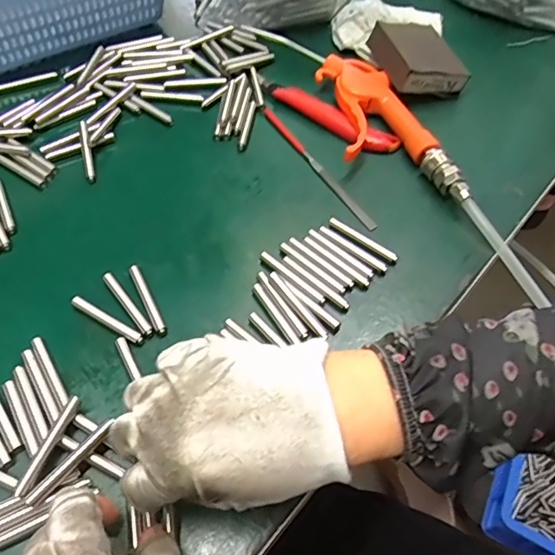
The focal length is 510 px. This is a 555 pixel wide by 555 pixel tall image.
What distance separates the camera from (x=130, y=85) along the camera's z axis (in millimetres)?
479

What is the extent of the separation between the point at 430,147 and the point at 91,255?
277 mm

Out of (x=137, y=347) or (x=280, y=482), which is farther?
(x=137, y=347)

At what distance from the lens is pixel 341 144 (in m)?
0.446

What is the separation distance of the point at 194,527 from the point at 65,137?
1.110ft

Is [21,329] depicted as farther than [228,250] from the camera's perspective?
No

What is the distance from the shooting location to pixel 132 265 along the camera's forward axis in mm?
366

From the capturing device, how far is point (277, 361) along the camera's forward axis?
24.8 centimetres

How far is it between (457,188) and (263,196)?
151mm

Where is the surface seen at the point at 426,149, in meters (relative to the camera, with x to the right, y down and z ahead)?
(0.121, -0.103, 0.416)

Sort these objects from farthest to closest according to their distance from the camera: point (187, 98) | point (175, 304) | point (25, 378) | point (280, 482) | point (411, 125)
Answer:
point (187, 98), point (411, 125), point (175, 304), point (25, 378), point (280, 482)

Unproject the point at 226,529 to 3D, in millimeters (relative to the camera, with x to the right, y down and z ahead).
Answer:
(-27, 135, 276)

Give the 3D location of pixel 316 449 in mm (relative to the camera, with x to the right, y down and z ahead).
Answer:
(17, 74, 223)

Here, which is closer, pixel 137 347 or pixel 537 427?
pixel 537 427

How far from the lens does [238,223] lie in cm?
39.6

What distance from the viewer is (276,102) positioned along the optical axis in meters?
0.476

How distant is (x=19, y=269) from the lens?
1.216 feet

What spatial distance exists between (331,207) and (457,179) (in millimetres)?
98

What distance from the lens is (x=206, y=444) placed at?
222mm

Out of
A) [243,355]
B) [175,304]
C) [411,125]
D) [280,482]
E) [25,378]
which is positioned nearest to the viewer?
[280,482]

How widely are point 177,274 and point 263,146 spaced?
15.0 centimetres

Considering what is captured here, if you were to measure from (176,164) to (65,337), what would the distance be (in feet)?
0.559

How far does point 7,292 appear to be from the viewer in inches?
14.11
